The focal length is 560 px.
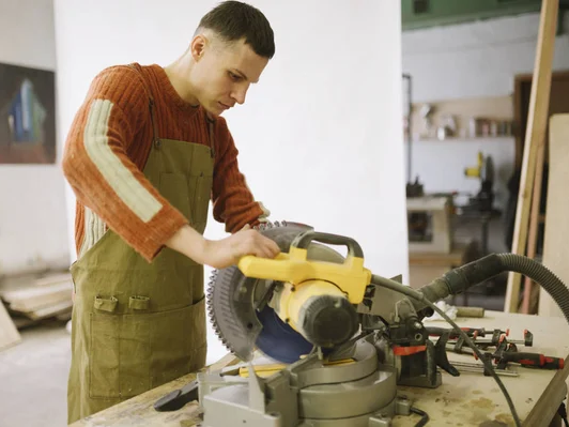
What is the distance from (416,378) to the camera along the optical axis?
3.79 feet

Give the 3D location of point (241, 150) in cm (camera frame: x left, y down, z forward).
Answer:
(23, -34, 300)

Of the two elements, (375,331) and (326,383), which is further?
(375,331)

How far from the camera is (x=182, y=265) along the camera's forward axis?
1393 mm

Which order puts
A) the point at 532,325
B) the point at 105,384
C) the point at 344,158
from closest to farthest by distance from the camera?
the point at 105,384 → the point at 532,325 → the point at 344,158

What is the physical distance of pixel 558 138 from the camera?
2572 mm

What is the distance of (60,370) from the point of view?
11.6 feet

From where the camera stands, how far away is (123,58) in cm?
327

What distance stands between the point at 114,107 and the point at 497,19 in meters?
5.90

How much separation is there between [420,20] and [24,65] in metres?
4.12

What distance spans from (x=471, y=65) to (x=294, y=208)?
433cm

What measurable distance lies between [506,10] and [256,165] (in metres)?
4.25

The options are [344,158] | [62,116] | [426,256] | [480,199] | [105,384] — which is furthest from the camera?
[480,199]

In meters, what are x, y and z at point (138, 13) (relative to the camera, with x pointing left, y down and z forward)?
(0.83, -1.13, 3.19)

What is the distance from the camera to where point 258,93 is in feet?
9.49

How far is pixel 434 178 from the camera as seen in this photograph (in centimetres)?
659

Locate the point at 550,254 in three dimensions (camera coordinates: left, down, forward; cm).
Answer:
(-118, 18, 252)

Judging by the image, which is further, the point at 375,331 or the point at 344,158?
the point at 344,158

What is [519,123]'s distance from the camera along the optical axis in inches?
236

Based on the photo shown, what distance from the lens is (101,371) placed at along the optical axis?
1342 millimetres

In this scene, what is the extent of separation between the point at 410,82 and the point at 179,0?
406cm

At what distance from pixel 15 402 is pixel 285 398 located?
270cm

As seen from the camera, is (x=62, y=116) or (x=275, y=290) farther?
(x=62, y=116)
